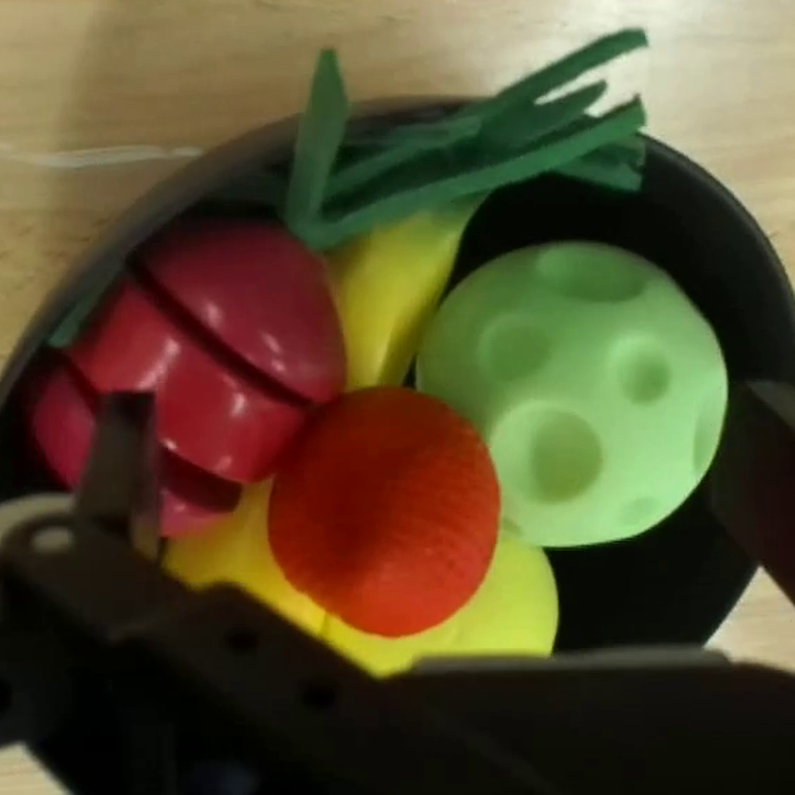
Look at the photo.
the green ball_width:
4.8cm.
